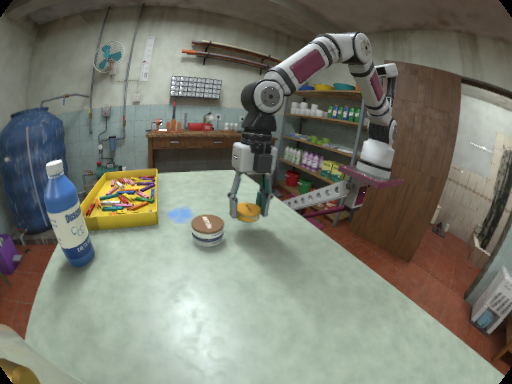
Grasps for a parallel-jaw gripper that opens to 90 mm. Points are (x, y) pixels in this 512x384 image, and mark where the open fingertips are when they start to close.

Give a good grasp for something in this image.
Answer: [[188, 233], [227, 234]]

